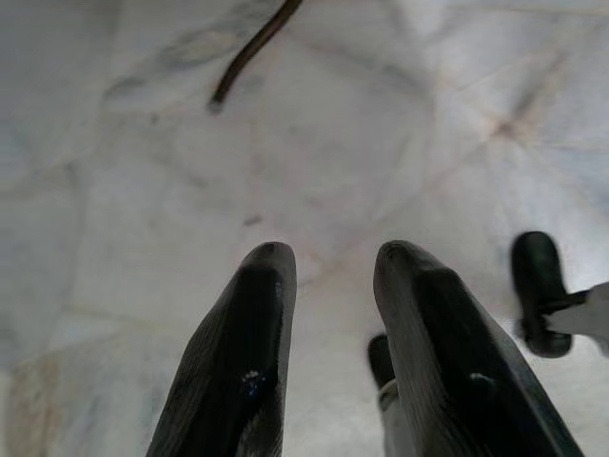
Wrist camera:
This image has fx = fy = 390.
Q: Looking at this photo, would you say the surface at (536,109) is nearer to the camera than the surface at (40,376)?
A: yes
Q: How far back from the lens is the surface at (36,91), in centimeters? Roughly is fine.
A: 87 cm
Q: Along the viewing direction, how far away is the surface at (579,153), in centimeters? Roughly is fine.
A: 63 cm
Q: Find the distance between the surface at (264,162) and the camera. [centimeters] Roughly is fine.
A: 74 cm
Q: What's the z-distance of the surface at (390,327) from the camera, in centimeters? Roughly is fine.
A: 9 cm
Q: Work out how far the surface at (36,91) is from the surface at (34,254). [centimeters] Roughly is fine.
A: 37 cm
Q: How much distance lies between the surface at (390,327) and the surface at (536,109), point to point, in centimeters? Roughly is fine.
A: 71 cm
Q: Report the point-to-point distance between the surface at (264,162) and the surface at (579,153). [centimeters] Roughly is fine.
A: 54 cm
